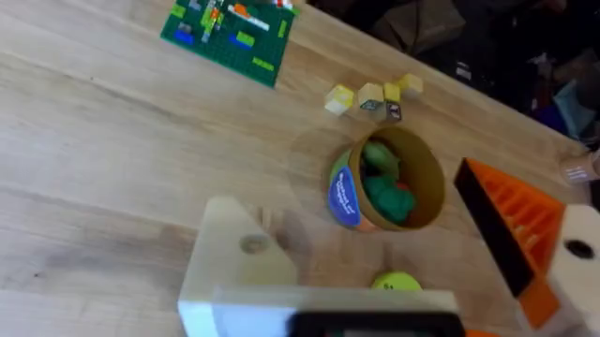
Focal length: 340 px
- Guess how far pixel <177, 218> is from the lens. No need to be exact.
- 39cm
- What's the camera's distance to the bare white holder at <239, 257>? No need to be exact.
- 11cm
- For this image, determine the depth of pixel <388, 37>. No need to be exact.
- 168cm
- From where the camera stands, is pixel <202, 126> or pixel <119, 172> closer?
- pixel <119, 172>
